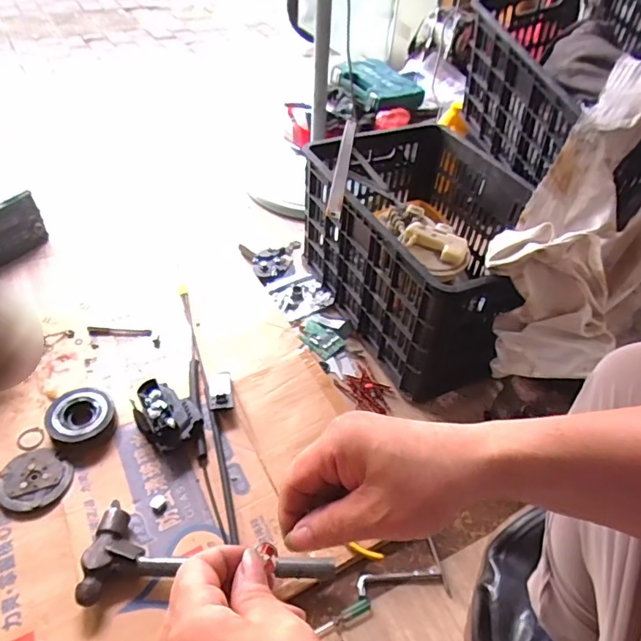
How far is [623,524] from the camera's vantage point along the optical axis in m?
0.308

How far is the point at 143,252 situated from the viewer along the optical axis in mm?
1196

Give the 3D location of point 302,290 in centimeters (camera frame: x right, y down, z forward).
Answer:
(-3.9, -6.6, 110.1)

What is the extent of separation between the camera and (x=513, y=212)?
39.96 inches

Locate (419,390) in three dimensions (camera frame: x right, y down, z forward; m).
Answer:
(0.178, 0.125, 0.904)

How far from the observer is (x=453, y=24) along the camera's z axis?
63.88 inches

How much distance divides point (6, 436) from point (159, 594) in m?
0.383

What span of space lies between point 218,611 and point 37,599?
0.586 metres

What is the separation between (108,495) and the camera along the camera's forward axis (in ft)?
2.525

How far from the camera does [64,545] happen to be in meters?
0.714

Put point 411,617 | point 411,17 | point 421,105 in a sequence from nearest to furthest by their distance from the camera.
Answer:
1. point 411,617
2. point 421,105
3. point 411,17

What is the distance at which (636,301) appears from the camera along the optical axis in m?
0.988

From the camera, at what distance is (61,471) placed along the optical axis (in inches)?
30.95

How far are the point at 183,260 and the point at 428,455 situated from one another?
3.256ft

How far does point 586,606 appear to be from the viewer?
1.549ft

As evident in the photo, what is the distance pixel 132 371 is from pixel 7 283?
0.418 m

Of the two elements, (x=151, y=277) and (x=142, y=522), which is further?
(x=151, y=277)

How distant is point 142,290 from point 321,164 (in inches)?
18.62

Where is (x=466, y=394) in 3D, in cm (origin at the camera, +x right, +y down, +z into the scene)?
(27.6, 14.0, 95.3)

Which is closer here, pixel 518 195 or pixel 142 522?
pixel 142 522

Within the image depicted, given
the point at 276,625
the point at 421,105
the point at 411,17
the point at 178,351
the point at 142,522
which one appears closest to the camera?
the point at 276,625

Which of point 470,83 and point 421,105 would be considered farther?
point 421,105

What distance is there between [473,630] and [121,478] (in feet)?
1.790
